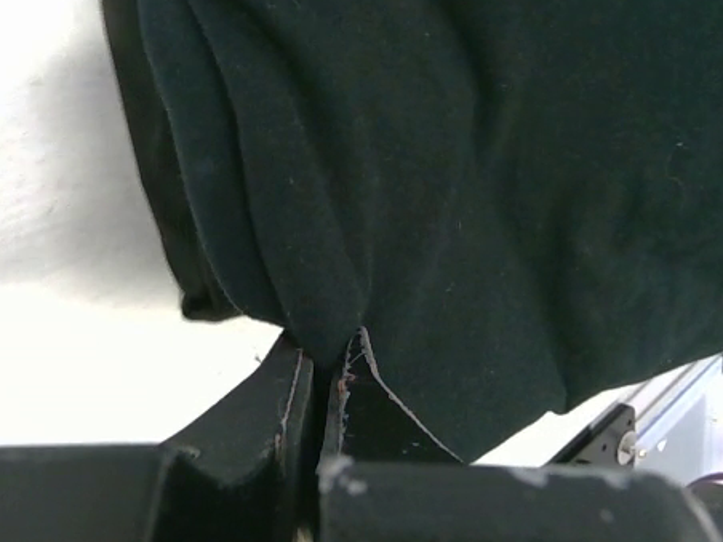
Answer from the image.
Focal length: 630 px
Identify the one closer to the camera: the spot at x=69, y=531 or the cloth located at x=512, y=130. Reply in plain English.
The spot at x=69, y=531 is in front.

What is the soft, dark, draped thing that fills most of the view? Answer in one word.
Fabric

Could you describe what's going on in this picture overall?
A gripper at the bottom of the view is pinching a piece of dark, blackish-green fabric, which spreads out in soft folds over a bright white surface. Pale stitching or edging shows near the pinched spot. At the lower right there is a bit of dark hardware with a round metal fastener, next to something pale.

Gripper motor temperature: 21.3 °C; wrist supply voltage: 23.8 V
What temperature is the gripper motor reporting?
The gripper motor is reporting 21.3 °C.

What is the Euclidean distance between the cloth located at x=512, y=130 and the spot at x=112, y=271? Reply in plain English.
15.0 cm or so.

